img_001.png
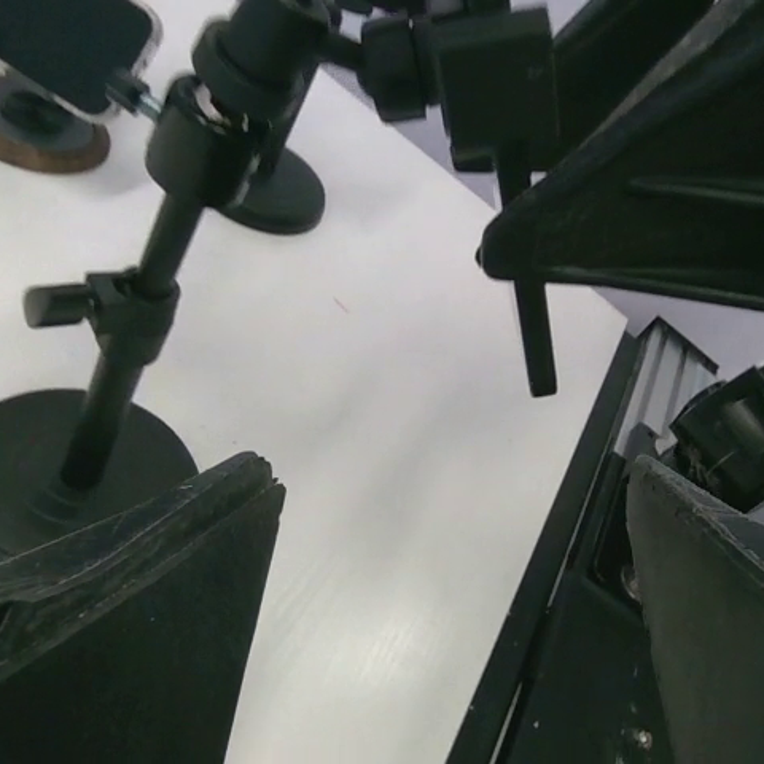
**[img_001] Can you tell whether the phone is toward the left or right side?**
left

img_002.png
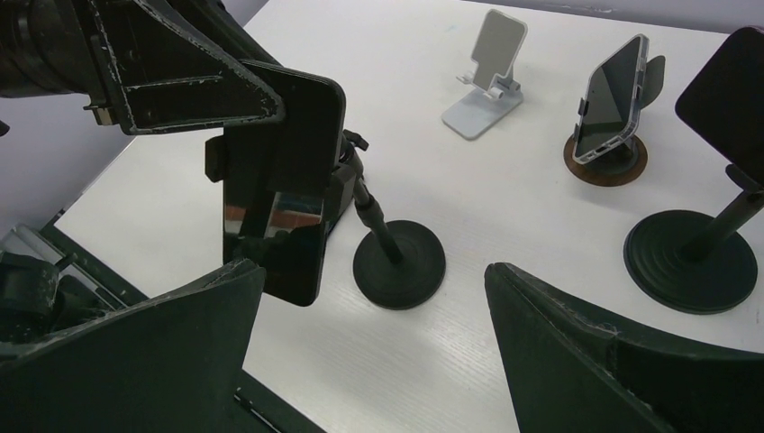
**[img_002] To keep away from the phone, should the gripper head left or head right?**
left

